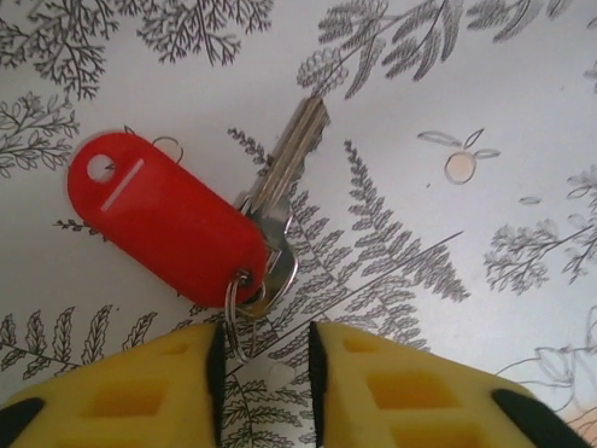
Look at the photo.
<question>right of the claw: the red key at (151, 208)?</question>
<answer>No</answer>
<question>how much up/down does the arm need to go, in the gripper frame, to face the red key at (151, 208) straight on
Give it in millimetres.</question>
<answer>20 millimeters up</answer>
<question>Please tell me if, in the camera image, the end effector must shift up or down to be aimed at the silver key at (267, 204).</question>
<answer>Up</answer>
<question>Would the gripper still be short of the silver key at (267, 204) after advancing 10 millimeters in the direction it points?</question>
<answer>Yes</answer>
